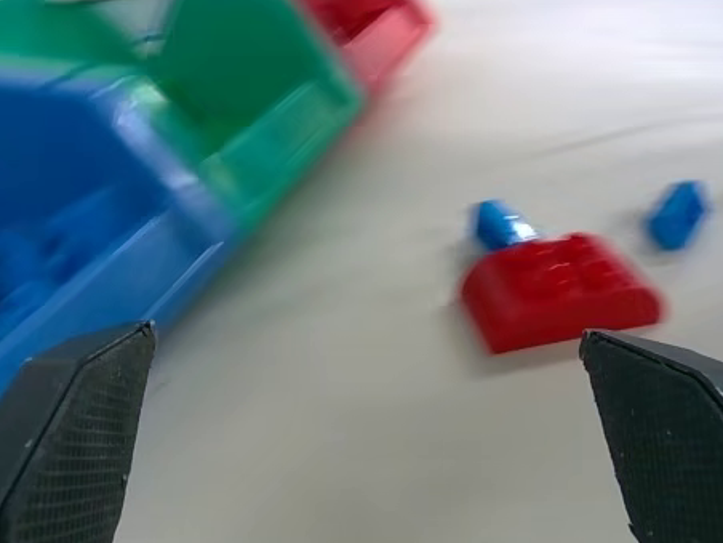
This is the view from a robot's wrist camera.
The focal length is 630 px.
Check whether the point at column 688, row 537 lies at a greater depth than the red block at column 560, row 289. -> No
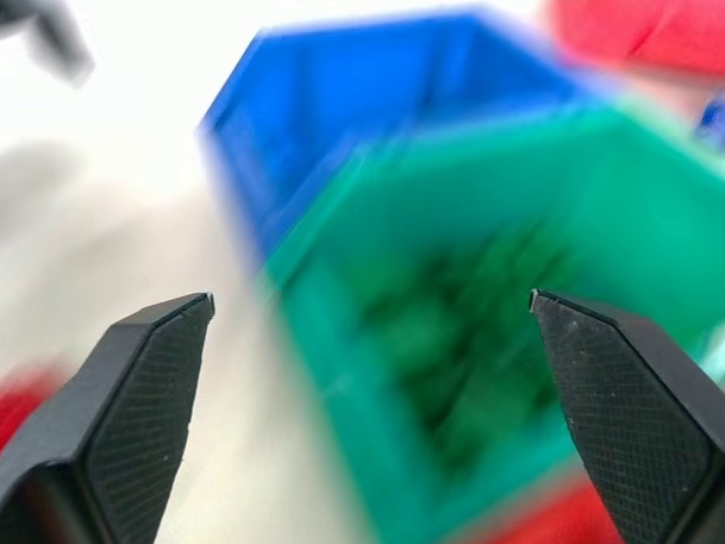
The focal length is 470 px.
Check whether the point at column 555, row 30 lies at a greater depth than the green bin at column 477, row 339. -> Yes
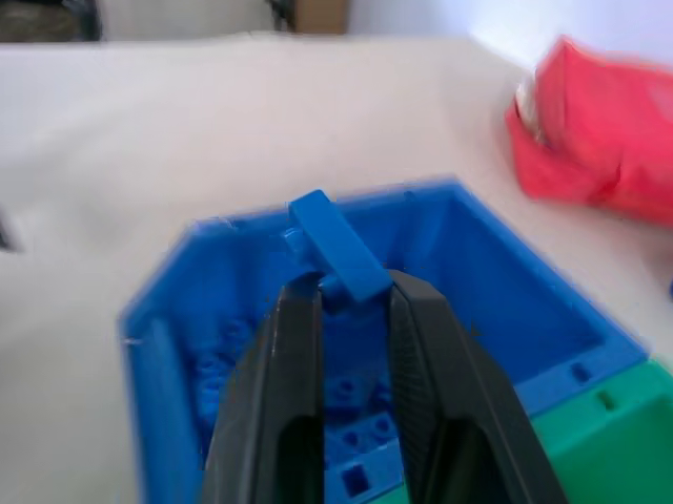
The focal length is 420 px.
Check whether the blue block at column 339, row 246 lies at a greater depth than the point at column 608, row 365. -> No
